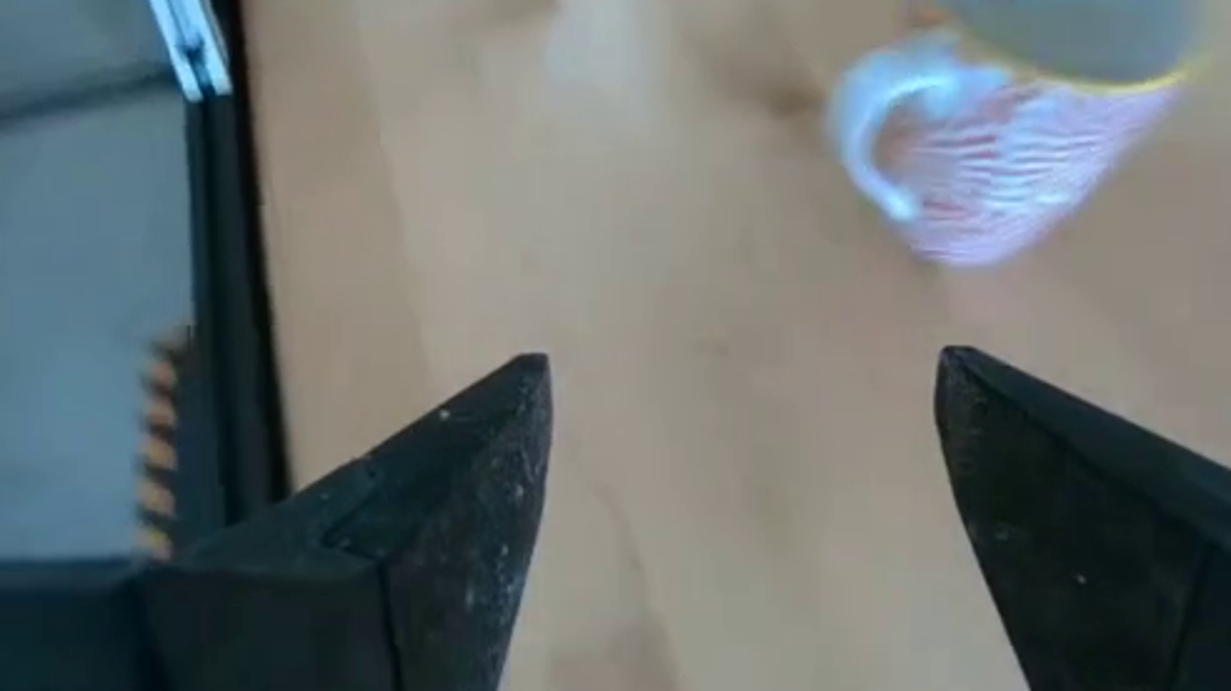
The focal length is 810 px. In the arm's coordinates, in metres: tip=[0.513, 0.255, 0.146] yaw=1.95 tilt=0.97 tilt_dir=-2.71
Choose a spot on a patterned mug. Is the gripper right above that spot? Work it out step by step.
Patterned mug: pixel (989, 113)
Going straight down, the gripper lands at: (746, 628)
Gap right in the image ≈ 0.075 m
Gap up in the image ≈ 0.120 m
Image right, in the arm's axes = (cos(yaw), sin(yaw)) = (cos(1.95), sin(1.95)) = (-0.370, 0.929)
Image up, in the arm's axes = (-sin(yaw), cos(yaw)) = (-0.929, -0.370)
Move = gap right × image right + gap up × image up = 0.075 × (-0.370, 0.929) + 0.120 × (-0.929, -0.370) = (-0.139, 0.025) m
New position = tip + move = (0.513, 0.255) + (-0.139, 0.025) = (0.374, 0.280) m
Distance to move = √((-0.139)² + 0.025²) = 0.141 m
Lined up (within 0.02 m)? 0.141 ≥ 0.02, so no
